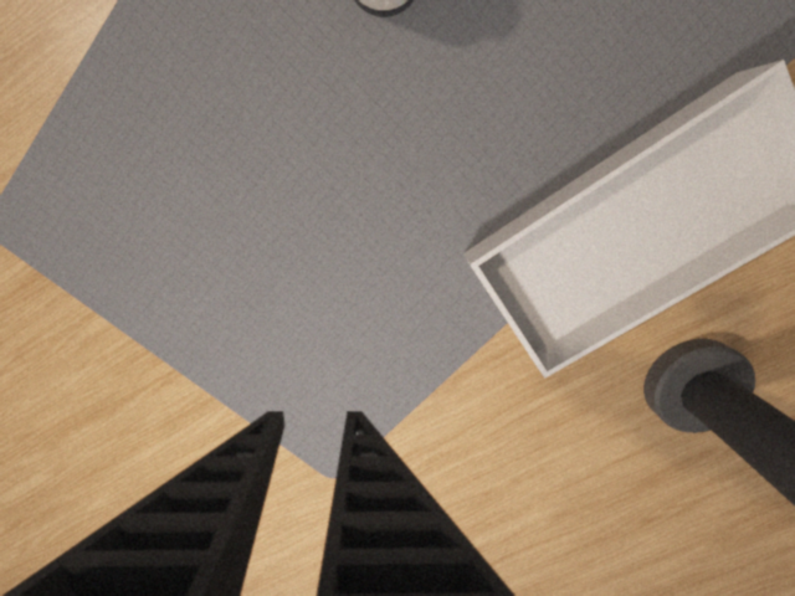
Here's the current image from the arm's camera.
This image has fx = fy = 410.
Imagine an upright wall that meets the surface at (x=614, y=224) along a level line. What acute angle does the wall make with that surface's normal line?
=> ~0°
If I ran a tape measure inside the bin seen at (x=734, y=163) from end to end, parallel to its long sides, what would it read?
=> ~23 cm
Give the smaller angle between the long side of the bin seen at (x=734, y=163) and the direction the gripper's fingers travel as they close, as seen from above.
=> ~36°
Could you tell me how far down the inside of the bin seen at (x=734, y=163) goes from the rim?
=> ~4 cm
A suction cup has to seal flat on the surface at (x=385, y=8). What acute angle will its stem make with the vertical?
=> ~90°
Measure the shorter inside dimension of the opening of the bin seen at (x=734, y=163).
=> ~11 cm
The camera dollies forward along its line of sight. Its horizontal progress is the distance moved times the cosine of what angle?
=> ~72°
